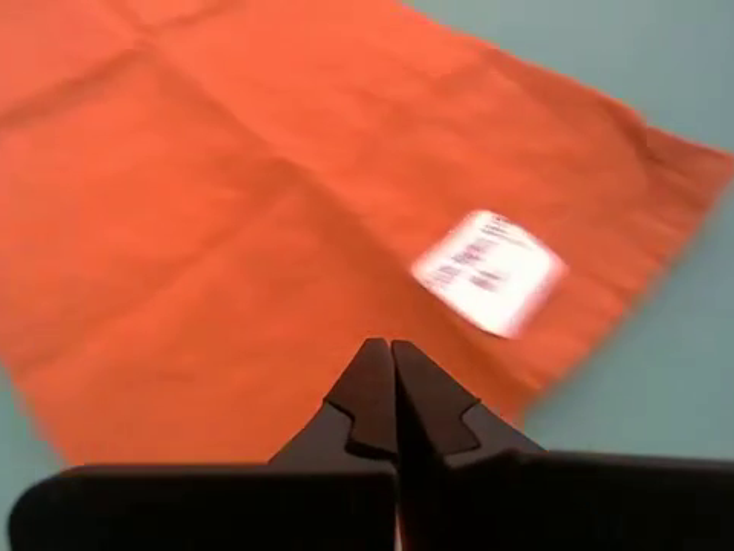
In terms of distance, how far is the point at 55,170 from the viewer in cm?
20.2

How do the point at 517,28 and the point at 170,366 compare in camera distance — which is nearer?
the point at 170,366

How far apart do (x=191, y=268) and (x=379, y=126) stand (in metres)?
0.105

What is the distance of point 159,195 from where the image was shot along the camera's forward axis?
19.7 centimetres

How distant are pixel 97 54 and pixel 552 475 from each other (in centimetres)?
28.1

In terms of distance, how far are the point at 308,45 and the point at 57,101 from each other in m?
0.124

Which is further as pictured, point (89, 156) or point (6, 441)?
point (89, 156)

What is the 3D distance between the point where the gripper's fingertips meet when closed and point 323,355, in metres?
0.061

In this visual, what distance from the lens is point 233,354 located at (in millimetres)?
165

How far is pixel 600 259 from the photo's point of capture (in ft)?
0.643

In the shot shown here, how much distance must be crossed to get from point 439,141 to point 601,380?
4.61 inches

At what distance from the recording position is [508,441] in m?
0.064

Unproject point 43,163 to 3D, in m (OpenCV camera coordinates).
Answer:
(-0.138, -0.048, 0.204)

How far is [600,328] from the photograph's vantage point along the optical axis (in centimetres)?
18.1

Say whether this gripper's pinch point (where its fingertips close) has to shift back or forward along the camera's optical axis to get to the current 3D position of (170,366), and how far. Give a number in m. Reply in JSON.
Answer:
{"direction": "forward", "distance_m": 0.052}

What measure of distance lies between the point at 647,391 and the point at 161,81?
0.240 m

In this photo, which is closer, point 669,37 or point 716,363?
point 716,363

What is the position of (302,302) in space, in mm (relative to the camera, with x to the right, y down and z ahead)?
(-23, 9, 176)

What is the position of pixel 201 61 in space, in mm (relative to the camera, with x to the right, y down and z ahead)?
(-82, -106, 242)

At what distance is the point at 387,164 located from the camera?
0.214 m

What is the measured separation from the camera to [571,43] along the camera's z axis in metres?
0.265

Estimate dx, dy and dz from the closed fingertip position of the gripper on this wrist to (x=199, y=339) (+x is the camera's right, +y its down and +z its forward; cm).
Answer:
(-6.1, 0.2, 5.7)

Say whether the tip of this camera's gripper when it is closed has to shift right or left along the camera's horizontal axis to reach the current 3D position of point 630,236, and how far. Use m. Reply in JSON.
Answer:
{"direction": "right", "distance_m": 0.100}

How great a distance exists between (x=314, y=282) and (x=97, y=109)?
137 millimetres

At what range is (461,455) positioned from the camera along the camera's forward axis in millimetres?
61
